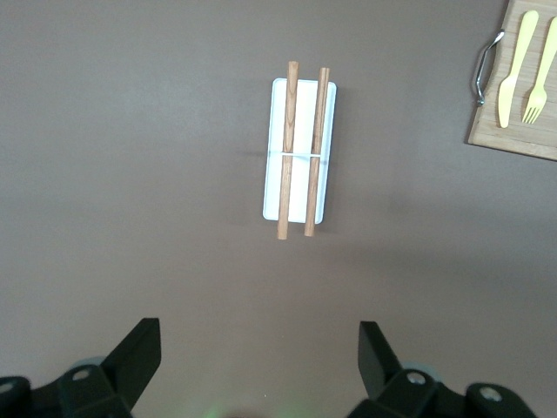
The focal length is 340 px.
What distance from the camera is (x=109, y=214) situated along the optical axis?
2.040 feet

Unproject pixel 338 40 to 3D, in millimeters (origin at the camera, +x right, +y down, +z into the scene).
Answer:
(93, -283, 550)

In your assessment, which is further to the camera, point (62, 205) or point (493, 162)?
point (62, 205)

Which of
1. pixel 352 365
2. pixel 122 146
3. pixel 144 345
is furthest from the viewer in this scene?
pixel 352 365

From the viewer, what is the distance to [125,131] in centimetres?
59.2

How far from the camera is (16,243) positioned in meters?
0.640

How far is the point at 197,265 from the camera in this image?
633 mm

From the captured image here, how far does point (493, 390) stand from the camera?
96 mm

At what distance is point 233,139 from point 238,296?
0.291 meters

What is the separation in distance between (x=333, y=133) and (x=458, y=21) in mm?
263

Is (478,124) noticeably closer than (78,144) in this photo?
Yes

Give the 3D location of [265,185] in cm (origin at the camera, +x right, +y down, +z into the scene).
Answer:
(-2.7, -4.9, 59.7)

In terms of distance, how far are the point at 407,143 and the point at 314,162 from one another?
19.4 centimetres

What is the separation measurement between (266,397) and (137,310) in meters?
0.311

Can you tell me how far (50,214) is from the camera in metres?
0.627

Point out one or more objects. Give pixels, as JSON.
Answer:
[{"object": "white tray", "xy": [300, 97]}]

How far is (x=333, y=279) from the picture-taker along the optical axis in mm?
627

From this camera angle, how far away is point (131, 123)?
59.0 cm
